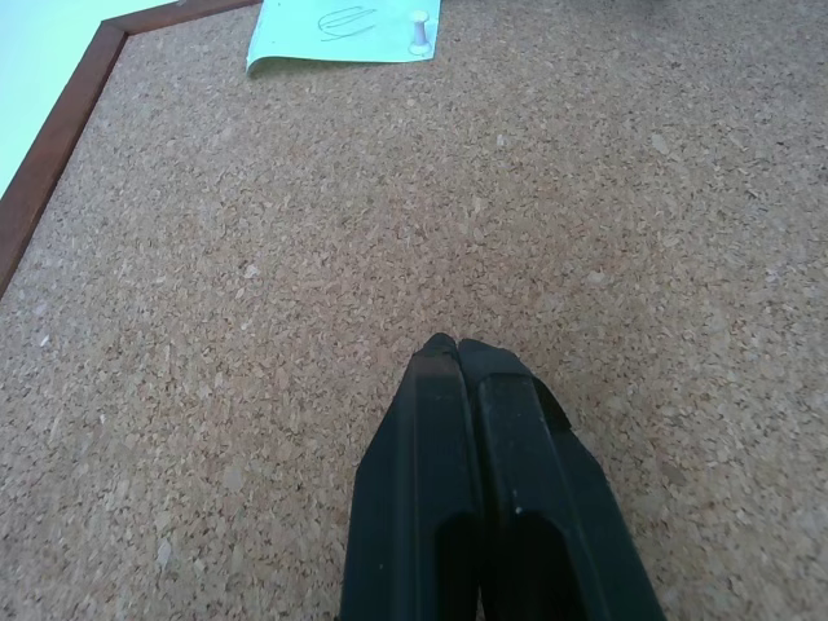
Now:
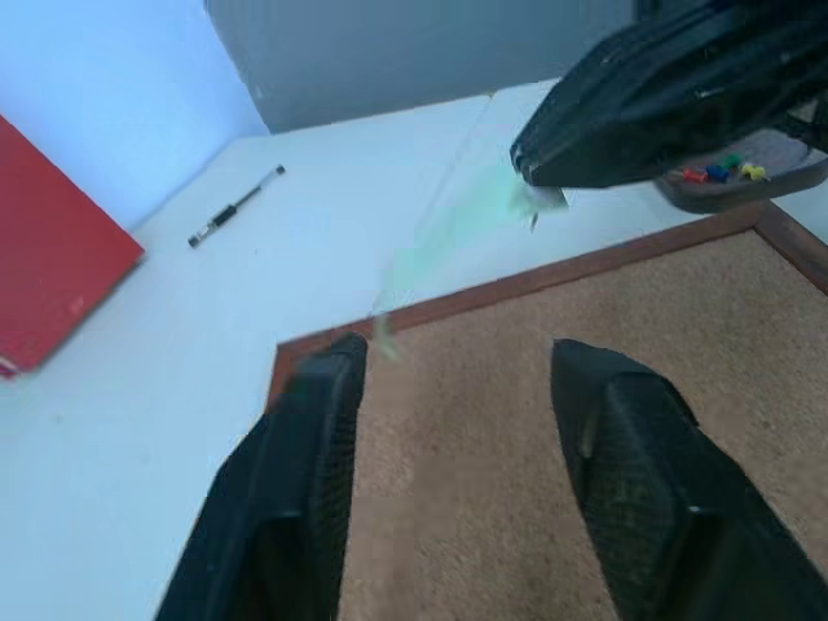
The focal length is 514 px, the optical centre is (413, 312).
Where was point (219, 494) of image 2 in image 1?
on the gripper
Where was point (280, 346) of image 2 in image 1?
[105, 21]
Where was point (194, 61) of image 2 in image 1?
out of view
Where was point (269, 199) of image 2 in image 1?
out of view
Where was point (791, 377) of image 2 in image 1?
[716, 22]
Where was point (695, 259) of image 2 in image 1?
out of view
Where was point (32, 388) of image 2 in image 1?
out of view
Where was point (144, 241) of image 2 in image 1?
out of view
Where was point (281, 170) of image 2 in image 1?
out of view
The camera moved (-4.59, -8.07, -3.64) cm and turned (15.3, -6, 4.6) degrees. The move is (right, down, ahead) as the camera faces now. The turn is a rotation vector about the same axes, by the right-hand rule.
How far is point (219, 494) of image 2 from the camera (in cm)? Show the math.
Match in image 1: it moves with the camera, so can't triangulate
Estimated depth ~ 6.5 cm
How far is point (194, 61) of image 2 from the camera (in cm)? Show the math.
Match in image 1: out of view, so can't triangulate
Estimated depth ~ 72.8 cm
